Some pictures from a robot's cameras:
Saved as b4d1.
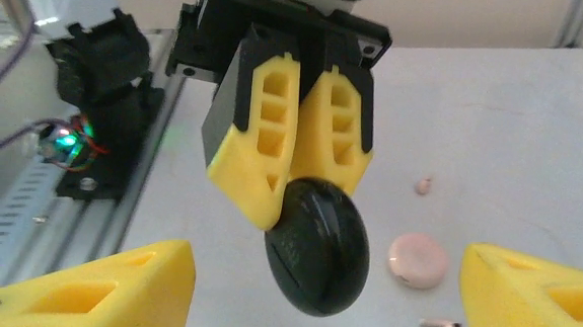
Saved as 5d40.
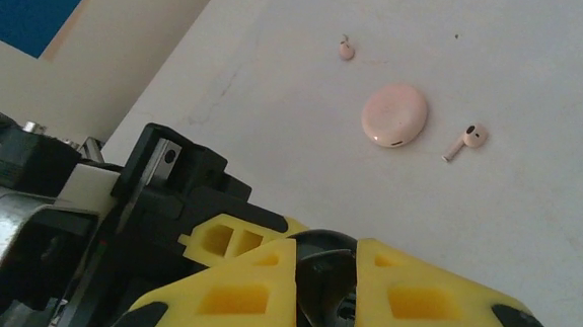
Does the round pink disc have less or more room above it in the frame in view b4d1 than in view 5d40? More
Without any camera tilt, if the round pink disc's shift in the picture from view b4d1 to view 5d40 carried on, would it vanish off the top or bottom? Top
